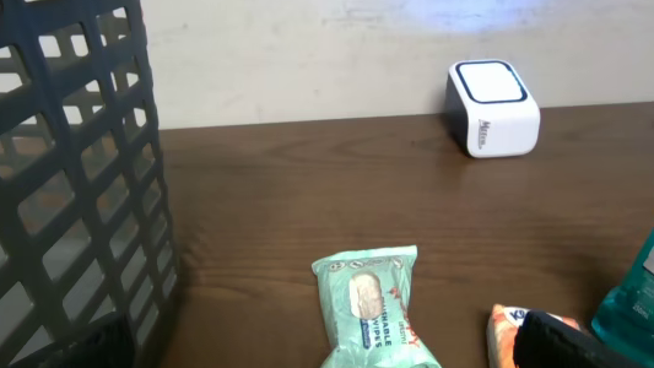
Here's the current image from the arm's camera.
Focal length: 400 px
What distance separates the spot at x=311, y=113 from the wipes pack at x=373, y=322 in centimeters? 41.9 cm
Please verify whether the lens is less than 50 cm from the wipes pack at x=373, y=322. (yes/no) yes
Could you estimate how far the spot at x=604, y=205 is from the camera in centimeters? 40.6 cm
